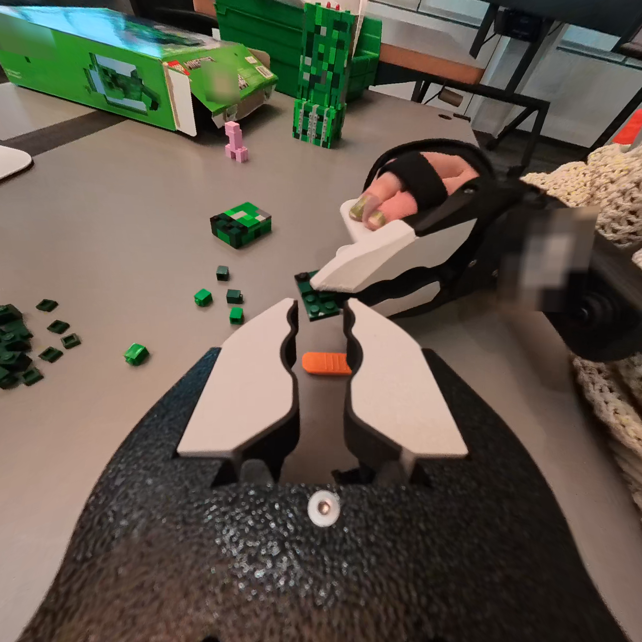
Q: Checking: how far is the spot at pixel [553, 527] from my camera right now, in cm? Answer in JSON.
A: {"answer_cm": 5.1}
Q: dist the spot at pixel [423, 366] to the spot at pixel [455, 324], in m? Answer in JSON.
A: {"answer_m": 0.171}
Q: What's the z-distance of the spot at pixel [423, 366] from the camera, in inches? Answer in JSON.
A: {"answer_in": 3.4}
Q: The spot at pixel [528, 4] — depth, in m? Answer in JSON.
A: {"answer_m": 1.819}
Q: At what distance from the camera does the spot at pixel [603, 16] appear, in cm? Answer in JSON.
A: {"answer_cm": 179.4}
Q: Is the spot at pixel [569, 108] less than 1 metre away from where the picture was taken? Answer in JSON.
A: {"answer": false}
